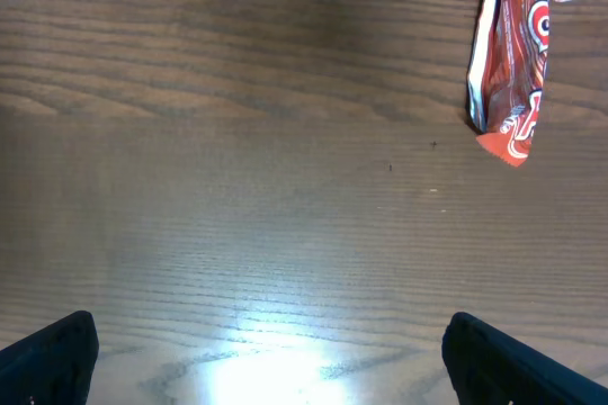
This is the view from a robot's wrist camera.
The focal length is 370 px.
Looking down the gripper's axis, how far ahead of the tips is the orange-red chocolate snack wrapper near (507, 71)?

About 21.7cm.

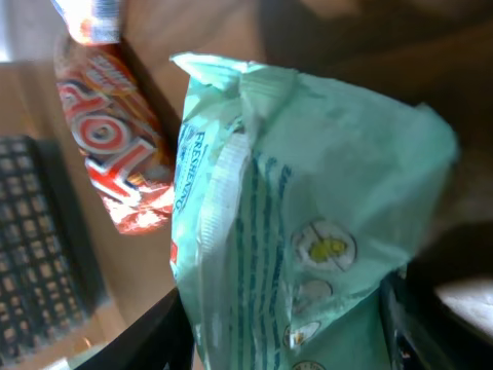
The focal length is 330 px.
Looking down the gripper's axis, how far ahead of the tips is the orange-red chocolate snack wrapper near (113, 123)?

About 9.6cm.

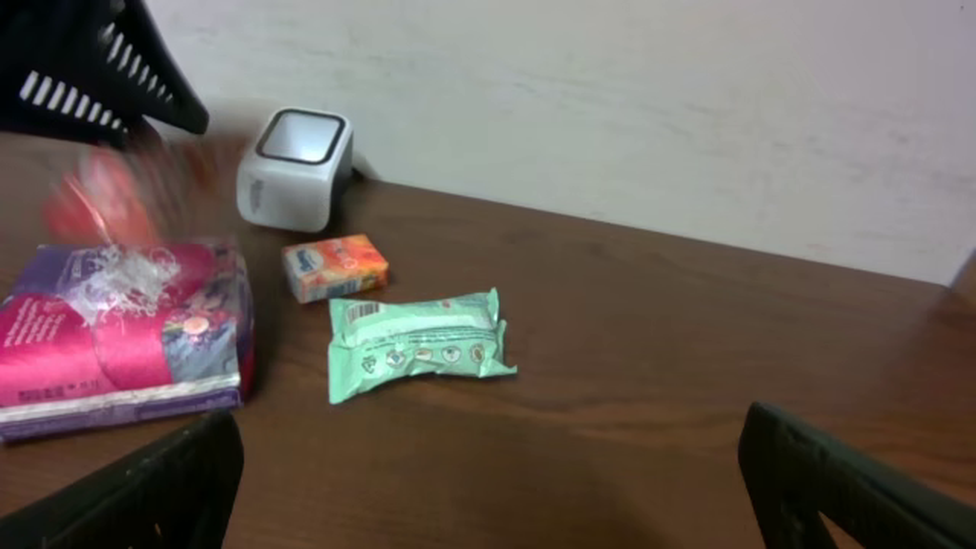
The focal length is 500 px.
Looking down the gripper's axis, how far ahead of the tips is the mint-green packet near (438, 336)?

About 20.9cm.

